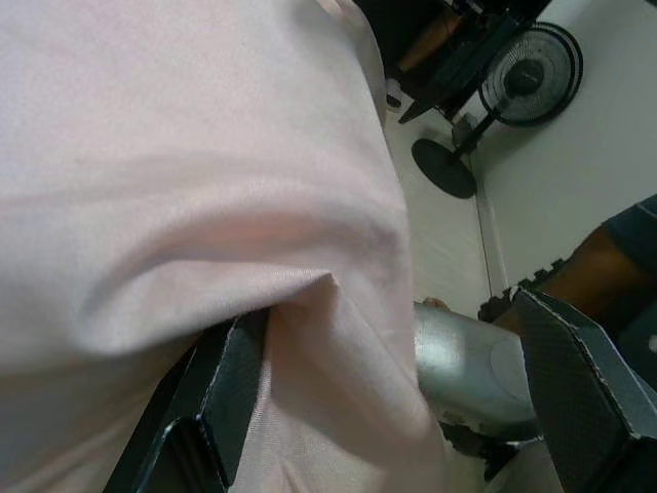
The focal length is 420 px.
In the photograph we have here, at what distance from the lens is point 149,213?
0.068 m

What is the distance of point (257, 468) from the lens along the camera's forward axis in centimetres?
9.7

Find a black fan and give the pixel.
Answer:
[525,77]

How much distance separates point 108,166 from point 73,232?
0.015 meters

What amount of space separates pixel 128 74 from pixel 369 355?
0.079 metres

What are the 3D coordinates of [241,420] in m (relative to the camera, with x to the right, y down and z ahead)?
(-0.019, 0.036, 0.085)

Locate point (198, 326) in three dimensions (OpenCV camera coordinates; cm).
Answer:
(-2.3, 1.4, 7.3)

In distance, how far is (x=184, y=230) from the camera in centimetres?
7.1

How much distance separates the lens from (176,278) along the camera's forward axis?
0.072 m

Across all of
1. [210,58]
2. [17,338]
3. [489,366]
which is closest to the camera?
[17,338]

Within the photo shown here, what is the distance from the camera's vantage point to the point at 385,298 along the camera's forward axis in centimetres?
11.8

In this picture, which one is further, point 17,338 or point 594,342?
point 594,342

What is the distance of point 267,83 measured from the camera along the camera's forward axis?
0.115m

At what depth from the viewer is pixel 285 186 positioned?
85 mm

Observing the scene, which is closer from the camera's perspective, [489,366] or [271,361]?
[271,361]

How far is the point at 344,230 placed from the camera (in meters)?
0.100

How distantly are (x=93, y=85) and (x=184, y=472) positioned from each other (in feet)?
0.235
